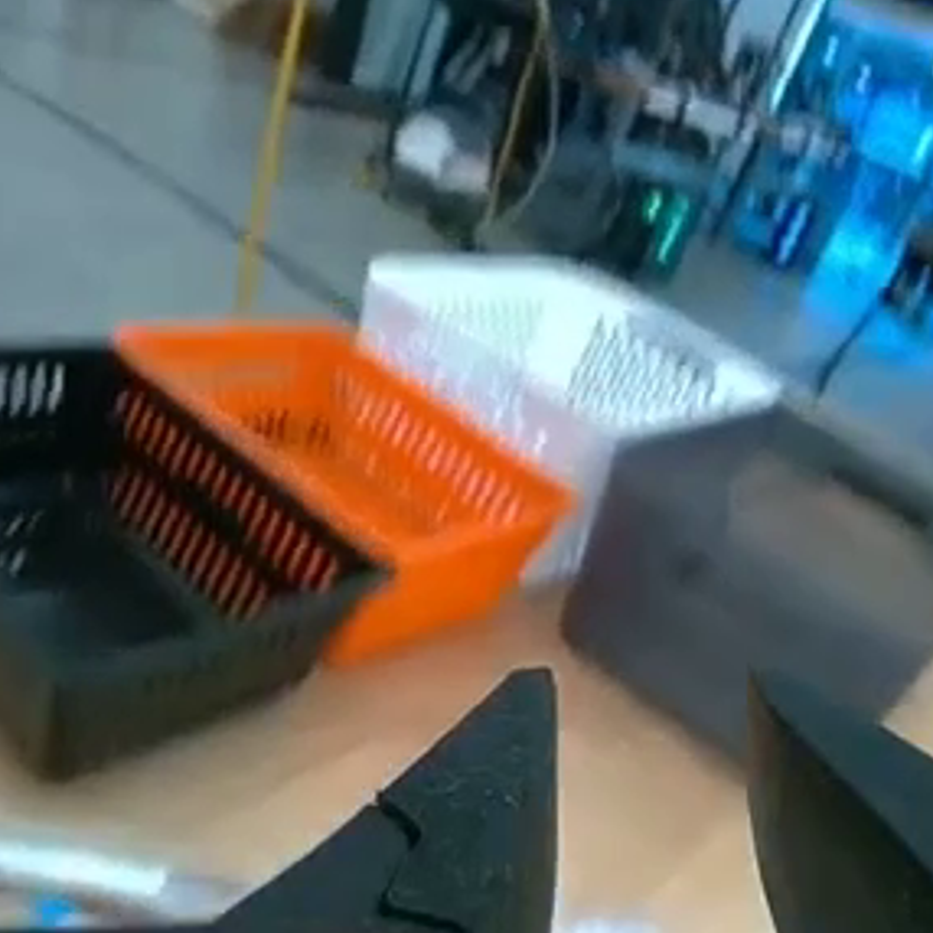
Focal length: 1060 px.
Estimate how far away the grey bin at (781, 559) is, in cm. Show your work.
True size ≈ 12.5 cm
Opposite edges: (606, 496), (921, 667)
Apparent size = √((921 − 606)² + (667 − 496)²) = 358 px
Depth = focal length × true size / apparent size = 1060 × 12.5 / 358 = 37.0 cm
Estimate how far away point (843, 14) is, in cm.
460.7
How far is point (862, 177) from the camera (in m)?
4.703
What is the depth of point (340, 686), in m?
0.350
